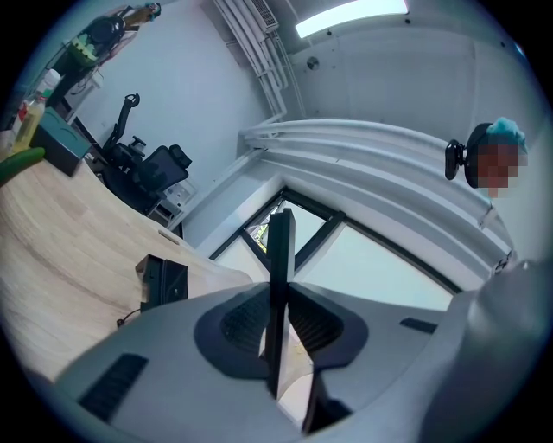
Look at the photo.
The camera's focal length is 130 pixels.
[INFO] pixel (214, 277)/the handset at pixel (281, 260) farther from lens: Pixel (214, 277).
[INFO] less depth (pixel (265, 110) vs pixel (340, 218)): Pixel (340, 218).
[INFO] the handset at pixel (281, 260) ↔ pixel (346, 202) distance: 118.1 centimeters.
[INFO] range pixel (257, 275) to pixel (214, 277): 78.4 centimeters.
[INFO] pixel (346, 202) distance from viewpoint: 109.2 centimeters.
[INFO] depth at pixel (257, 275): 128.8 centimeters.
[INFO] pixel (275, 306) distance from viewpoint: 9.8 centimeters.
